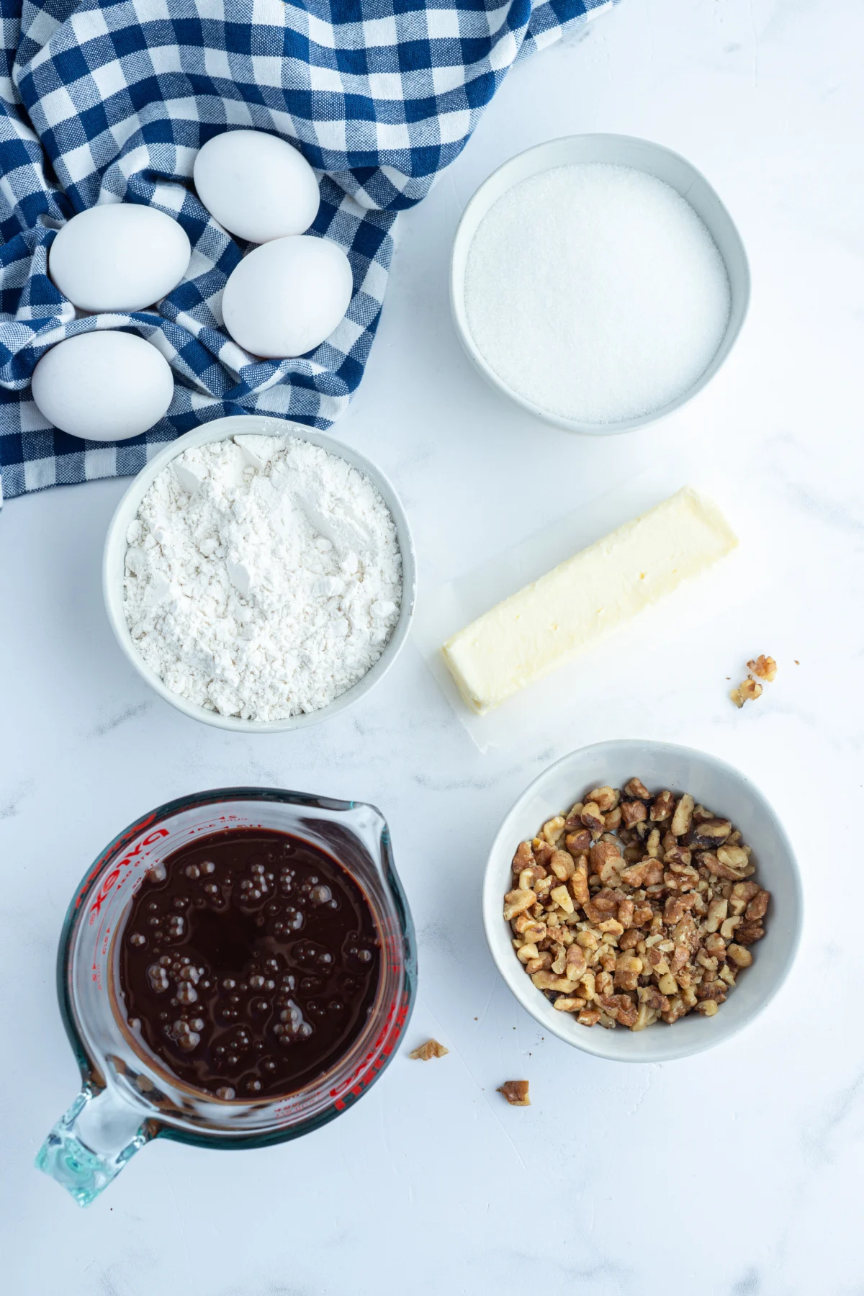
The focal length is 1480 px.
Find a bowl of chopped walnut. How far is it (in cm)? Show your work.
Pixel: (641, 901)
Endpoints: (572, 753), (711, 1043)
Size in pixels = sqrt((711 - 572)**2 + (1043 - 753)**2) = 322 px
True size ~ 12.1 cm
Depth = focal length * true size / size in pixels = 1480 * 12.1 / 322 = 55.6 cm
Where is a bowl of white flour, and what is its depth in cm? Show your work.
Pixel: (261, 576)
Endpoints: (167, 446), (351, 703)
Size in pixels = sqrt((351 - 167)**2 + (703 - 446)**2) = 316 px
True size ~ 11.5 cm
Depth = focal length * true size / size in pixels = 1480 * 11.5 / 316 = 53.9 cm
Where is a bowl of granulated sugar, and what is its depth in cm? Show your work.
Pixel: (599, 283)
Endpoints: (487, 179), (708, 381)
Size in pixels = sqrt((708 - 487)**2 + (381 - 179)**2) = 299 px
True size ~ 11.4 cm
Depth = focal length * true size / size in pixels = 1480 * 11.4 / 299 = 56.4 cm
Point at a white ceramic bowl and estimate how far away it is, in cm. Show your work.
Pixel: (719, 801)
Endpoints: (600, 744), (709, 1047)
Size in pixels = sqrt((709 - 600)**2 + (1047 - 744)**2) = 322 px
True size ~ 12.0 cm
Depth = focal length * true size / size in pixels = 1480 * 12.0 / 322 = 55.2 cm
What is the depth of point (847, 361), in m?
0.599
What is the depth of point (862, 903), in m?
0.593
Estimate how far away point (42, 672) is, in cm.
57.7
